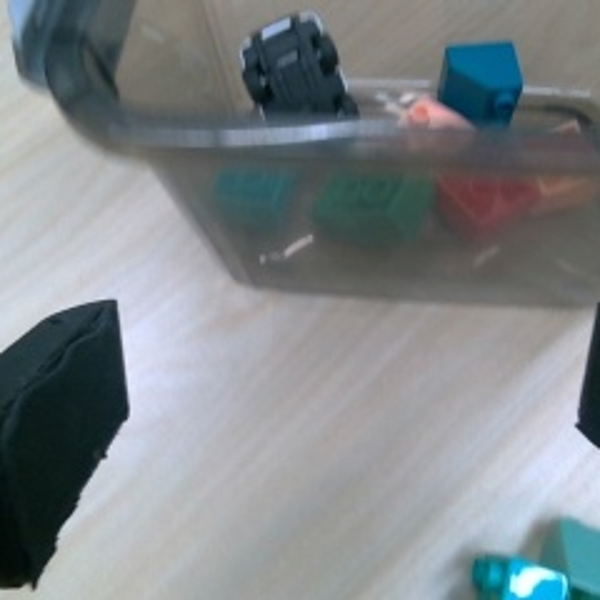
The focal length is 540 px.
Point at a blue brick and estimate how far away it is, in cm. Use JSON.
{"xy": [483, 78], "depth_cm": 24.7}
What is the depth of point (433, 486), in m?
0.21
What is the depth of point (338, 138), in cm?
12.4
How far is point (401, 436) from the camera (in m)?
0.22
